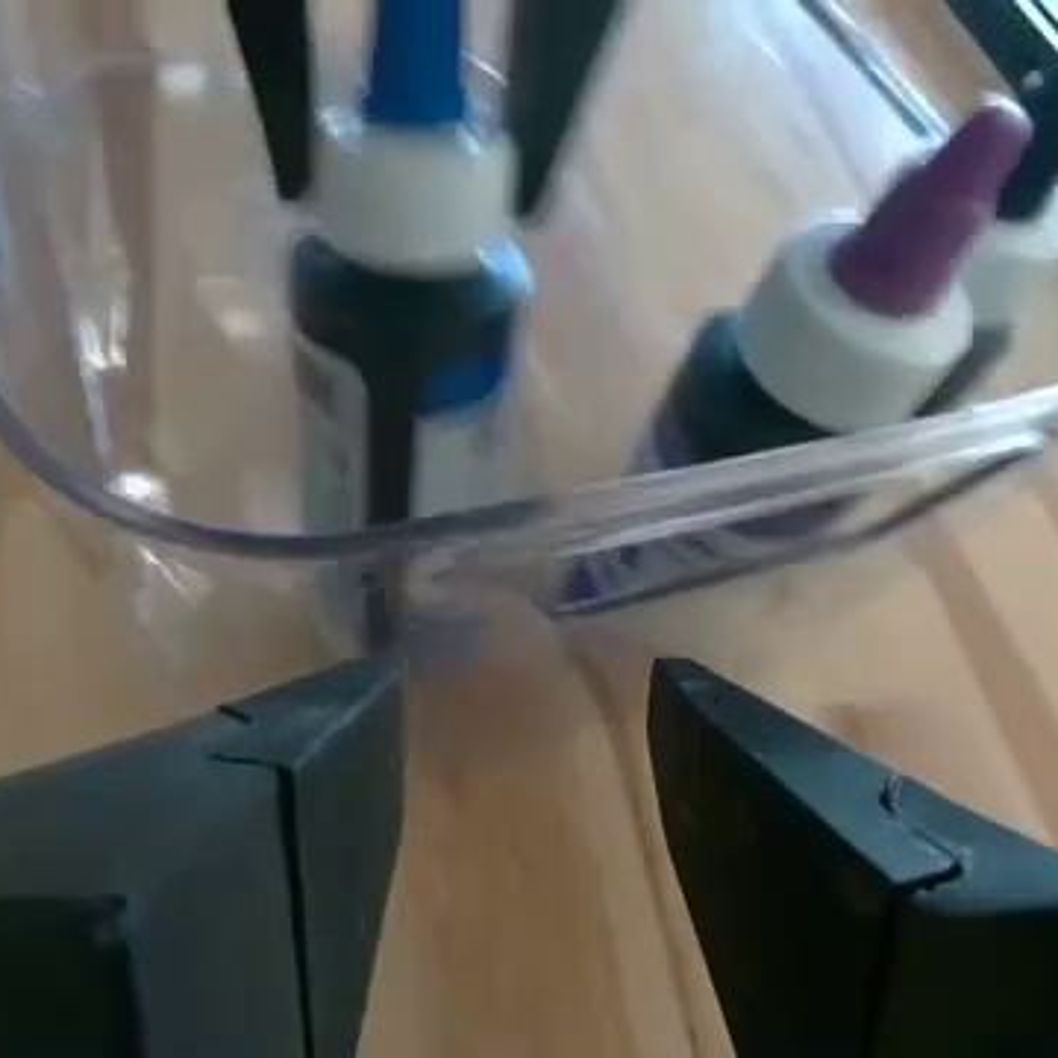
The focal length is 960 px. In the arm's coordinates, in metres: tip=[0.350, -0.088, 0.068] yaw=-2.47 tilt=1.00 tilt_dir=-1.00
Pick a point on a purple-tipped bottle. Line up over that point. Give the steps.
Purple-tipped bottle: at (821, 362)
Spot straight below the gripper: (445, 887)
Gap right in the image ≈ 0.035 m
Gap up in the image ≈ 0.040 m
Image right, in the arm's axes = (cos(yaw), sin(yaw)) = (cos(-2.47), sin(-2.47)) = (-0.783, -0.622)
Image up, in the arm's axes = (-sin(yaw), cos(yaw)) = (0.622, -0.783)
Move = gap right × image right + gap up × image up = 0.035 × (-0.783, -0.622) + 0.040 × (0.622, -0.783) = (-0.003, -0.053) m
Goal = tip + move = (0.350, -0.088) + (-0.003, -0.053) = (0.347, -0.141) m
Distance to move = √((-0.003)² + (-0.053)²) = 0.053 m
Lined up to begin with (within 0.02 m)? 0.053 ≥ 0.02, so no
